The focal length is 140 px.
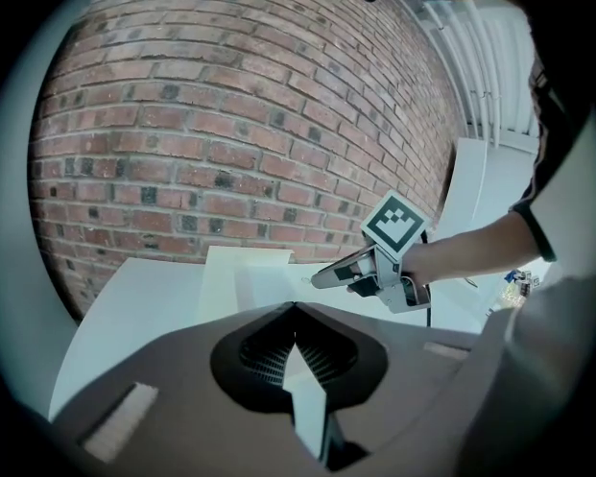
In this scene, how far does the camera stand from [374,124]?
399 millimetres

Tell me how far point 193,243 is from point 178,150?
0.227 metres

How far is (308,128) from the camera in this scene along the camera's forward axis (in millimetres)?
326

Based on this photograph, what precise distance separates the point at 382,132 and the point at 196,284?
77.3cm

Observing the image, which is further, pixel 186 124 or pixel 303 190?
pixel 303 190

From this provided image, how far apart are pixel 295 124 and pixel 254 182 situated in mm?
185

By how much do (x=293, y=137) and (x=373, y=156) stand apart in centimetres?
32.8

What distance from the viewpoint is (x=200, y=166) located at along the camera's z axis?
265mm

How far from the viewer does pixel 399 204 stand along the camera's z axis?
15.3 centimetres

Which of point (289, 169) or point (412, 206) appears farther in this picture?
point (289, 169)

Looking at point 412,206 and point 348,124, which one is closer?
point 412,206

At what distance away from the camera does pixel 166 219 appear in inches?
10.76

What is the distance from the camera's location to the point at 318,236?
498 millimetres

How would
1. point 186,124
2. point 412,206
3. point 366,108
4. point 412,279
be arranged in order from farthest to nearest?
point 366,108
point 186,124
point 412,279
point 412,206

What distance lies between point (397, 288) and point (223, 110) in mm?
463

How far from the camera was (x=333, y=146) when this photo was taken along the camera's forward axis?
378 mm

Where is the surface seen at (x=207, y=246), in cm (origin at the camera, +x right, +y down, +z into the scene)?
(-24.0, 2.2, 34.7)

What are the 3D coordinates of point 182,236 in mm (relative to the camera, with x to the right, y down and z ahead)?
(-290, -3, 308)

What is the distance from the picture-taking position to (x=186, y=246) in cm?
32.1

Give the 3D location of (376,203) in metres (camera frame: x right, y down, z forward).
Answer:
(0.340, -0.148, 0.569)

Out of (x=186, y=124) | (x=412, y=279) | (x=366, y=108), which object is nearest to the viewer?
(x=412, y=279)

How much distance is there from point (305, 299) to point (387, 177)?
1.911 feet

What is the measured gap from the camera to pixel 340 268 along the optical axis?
20.9 cm
